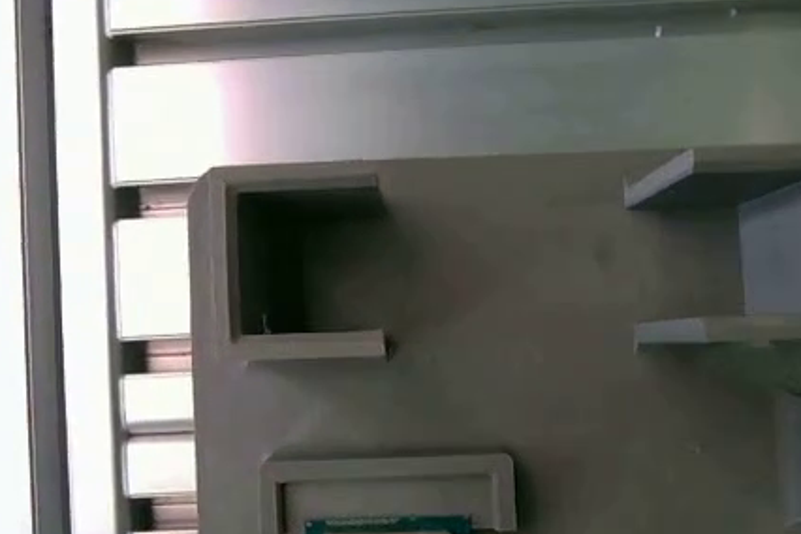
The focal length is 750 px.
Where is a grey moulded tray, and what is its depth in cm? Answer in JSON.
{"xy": [796, 207], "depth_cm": 15.6}
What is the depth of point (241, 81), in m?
0.19
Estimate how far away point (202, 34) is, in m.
0.19
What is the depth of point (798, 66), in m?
0.19
